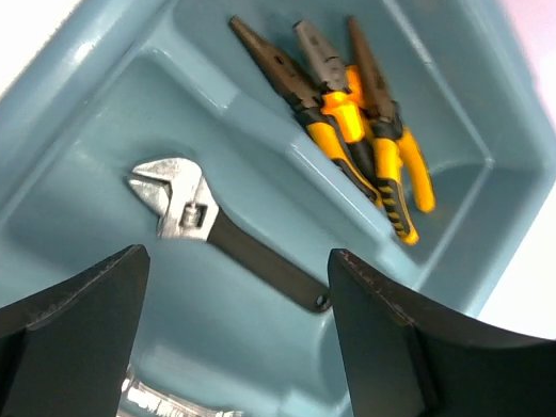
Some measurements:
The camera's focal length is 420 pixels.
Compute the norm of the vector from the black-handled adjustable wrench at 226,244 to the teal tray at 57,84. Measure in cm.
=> The distance is about 15.4 cm.
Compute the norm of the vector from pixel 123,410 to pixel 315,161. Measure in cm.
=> The distance is about 19.4 cm.
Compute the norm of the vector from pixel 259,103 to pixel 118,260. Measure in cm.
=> The distance is about 11.4 cm.
